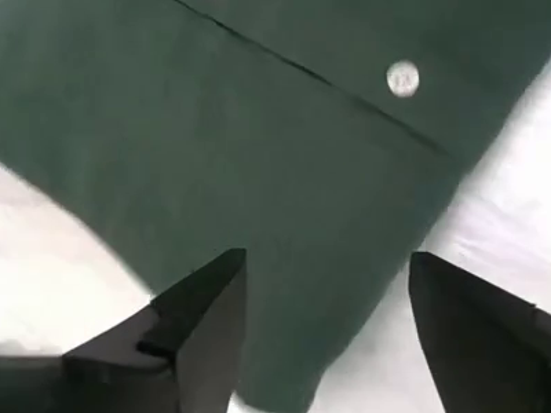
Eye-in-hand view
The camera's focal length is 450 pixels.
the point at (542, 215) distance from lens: 19.8 centimetres
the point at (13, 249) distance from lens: 35.3 centimetres
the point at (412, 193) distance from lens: 18.2 centimetres
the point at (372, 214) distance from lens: 18.4 centimetres
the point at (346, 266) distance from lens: 18.6 centimetres
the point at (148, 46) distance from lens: 21.5 centimetres
